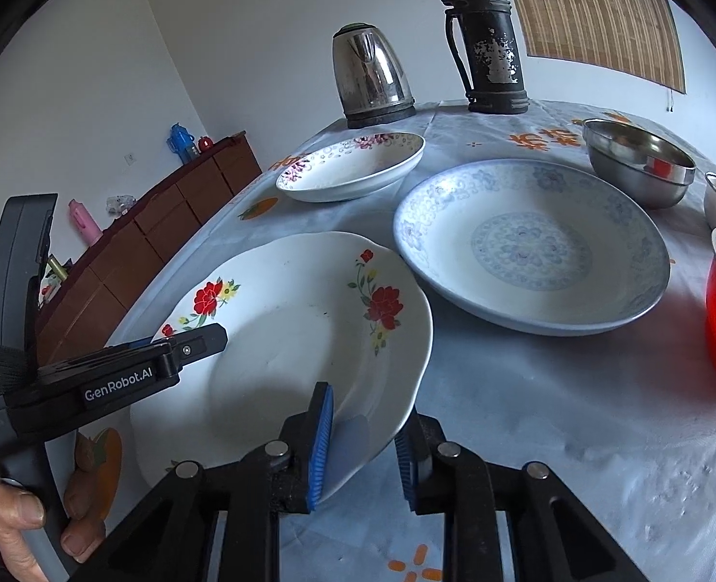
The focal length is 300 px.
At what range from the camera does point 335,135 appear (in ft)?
1.911

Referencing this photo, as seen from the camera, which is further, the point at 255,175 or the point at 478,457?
the point at 255,175

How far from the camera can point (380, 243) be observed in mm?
223

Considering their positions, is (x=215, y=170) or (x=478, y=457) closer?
(x=478, y=457)

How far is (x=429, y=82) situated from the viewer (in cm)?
144.1

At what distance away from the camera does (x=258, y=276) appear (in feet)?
0.644

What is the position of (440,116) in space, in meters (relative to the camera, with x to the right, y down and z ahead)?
(0.163, -0.353, 0.507)

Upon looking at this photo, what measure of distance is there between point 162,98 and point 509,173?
2.844 meters

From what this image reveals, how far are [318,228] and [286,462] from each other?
226mm

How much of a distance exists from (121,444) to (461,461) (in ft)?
0.756

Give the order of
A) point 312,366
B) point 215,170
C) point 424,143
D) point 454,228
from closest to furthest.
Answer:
point 312,366
point 454,228
point 424,143
point 215,170

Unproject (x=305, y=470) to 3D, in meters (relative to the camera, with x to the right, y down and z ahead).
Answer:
(-0.014, 0.048, 0.068)

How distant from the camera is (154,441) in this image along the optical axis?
0.115 m

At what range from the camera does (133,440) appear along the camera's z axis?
14.7 cm

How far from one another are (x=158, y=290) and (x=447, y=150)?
395 mm

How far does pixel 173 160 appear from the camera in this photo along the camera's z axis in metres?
2.004

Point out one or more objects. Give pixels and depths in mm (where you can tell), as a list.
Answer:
- steel bowl [639,161]
- steel kettle [373,77]: 504 mm
- pink-flowered plate [351,169]: 363 mm
- blue-patterned plate [530,244]: 171 mm
- dark flask [491,45]

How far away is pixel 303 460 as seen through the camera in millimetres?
72
